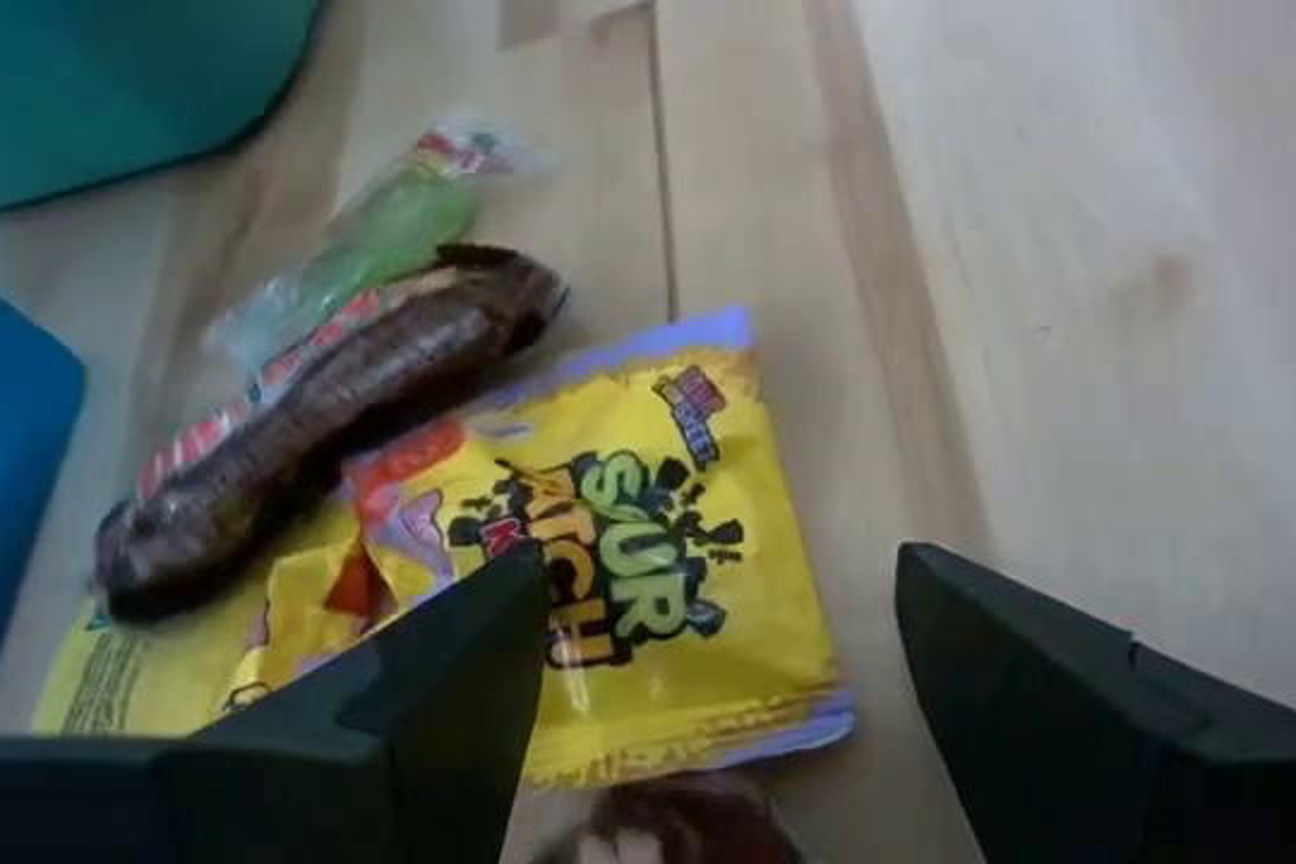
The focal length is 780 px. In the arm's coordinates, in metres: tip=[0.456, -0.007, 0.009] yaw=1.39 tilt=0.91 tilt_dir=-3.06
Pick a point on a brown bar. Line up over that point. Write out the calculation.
Brown bar: at (315, 416)
Spot straight below the gripper: (726, 574)
Gap right in the picture ≈ -0.067 m
Gap up in the picture ≈ 0.031 m
Picture right, in the arm's axes = (cos(yaw), sin(yaw)) = (cos(1.39), sin(1.39)) = (0.180, 0.984)
Picture up, in the arm's axes = (-sin(yaw), cos(yaw)) = (-0.984, 0.180)
Move = gap right * picture right + gap up * picture up = -0.067 * (0.180, 0.984) + 0.031 * (-0.984, 0.180) = (-0.043, -0.060) m
New position = tip + move = (0.456, -0.007) + (-0.043, -0.060) = (0.413, -0.067) m
Length of the move = sqrt((-0.043)^2 + (-0.060)^2) = 0.074 m
Lined up already (within 0.02 m)? 0.074 >= 0.02, so no
